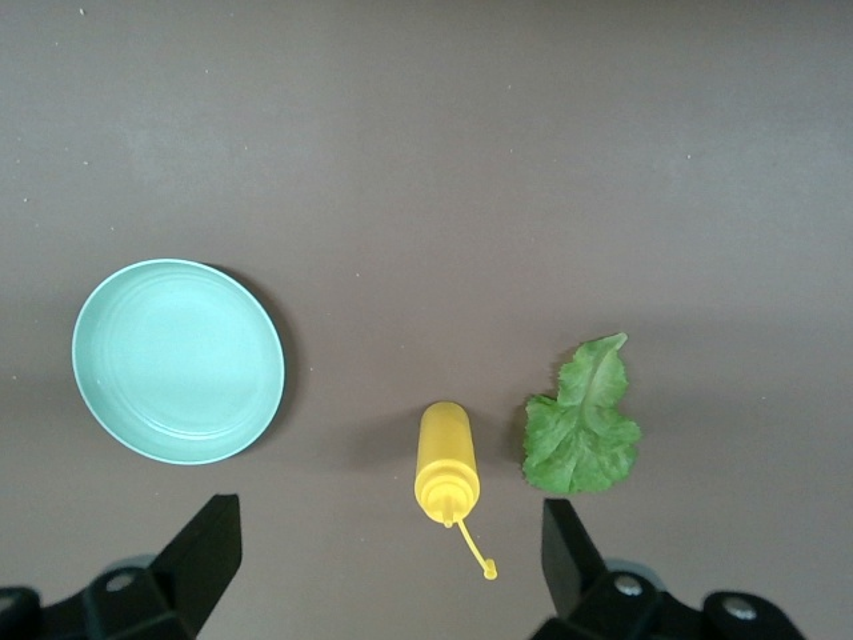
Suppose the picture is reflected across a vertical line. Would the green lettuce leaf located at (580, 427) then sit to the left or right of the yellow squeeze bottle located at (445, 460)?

left

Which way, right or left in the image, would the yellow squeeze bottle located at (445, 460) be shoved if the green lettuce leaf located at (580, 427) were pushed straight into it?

left

